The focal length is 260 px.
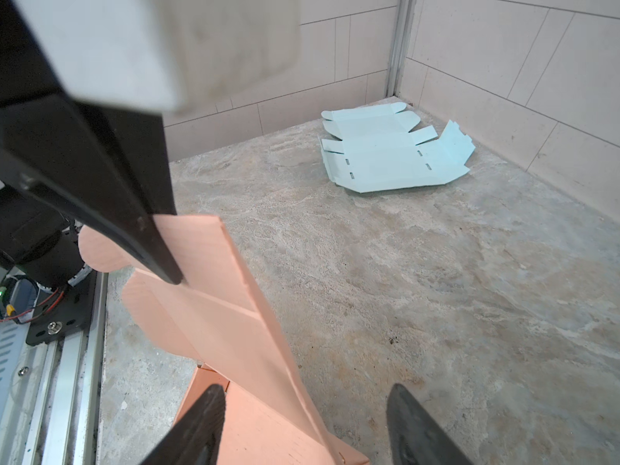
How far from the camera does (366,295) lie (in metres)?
0.339

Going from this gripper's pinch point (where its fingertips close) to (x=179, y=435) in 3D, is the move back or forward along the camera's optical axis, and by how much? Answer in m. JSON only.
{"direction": "back", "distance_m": 0.026}

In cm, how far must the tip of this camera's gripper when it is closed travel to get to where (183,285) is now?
7.5

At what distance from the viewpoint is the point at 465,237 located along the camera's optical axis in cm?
39.6

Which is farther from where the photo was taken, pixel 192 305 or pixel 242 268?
pixel 192 305

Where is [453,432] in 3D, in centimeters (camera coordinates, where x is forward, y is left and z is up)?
(24.0, -13.5, -17.7)

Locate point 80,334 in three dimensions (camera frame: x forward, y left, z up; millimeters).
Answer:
(316, 296, -123)

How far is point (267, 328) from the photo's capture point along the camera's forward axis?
0.094 metres

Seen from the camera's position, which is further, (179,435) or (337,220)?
(337,220)

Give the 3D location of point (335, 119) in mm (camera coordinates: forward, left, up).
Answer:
(648, -59, 251)

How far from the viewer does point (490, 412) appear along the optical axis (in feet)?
0.819

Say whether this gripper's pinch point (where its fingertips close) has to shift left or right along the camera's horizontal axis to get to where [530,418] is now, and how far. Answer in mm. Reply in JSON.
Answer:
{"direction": "right", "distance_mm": 215}

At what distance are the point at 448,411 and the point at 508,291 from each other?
170 mm

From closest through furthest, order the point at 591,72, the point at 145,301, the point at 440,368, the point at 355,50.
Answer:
the point at 145,301 < the point at 440,368 < the point at 591,72 < the point at 355,50

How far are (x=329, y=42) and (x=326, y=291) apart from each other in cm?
57.9

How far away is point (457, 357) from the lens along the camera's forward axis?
284 millimetres

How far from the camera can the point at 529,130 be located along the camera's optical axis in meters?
0.503

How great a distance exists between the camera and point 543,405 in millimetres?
253

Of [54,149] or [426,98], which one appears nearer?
[54,149]

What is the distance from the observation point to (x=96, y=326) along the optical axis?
0.324 metres

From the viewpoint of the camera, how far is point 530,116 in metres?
0.494

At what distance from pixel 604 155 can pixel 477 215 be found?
0.196 metres

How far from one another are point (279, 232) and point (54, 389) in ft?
1.081

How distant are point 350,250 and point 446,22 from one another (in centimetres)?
53.1

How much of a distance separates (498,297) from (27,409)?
22.02 inches

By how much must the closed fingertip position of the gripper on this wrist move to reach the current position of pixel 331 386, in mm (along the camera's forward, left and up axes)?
(179, -27, -97)

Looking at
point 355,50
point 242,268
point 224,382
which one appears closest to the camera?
point 242,268
